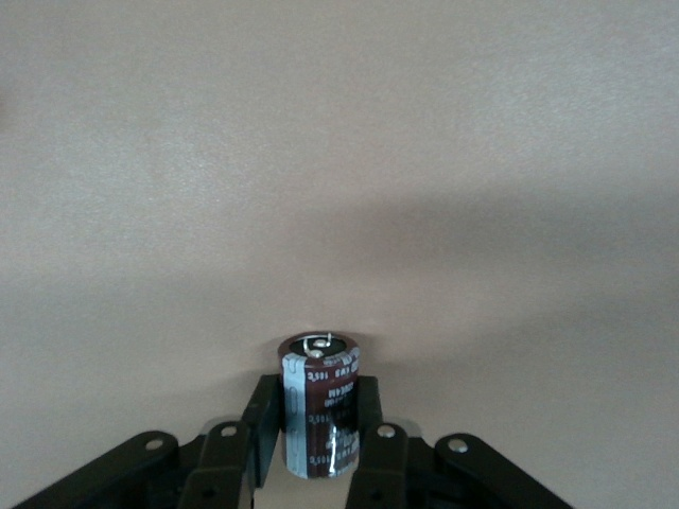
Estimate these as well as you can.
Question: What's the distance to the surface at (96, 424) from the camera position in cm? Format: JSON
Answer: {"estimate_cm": 18}

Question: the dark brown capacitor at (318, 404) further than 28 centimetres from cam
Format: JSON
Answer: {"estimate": false}

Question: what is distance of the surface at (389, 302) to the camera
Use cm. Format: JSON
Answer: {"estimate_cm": 17}

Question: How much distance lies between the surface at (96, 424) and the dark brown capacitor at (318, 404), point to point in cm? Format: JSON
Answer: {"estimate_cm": 11}

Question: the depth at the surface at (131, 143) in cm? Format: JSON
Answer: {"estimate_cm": 16}

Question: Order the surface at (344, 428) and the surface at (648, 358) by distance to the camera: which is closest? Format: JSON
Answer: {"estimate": "surface at (344, 428)"}

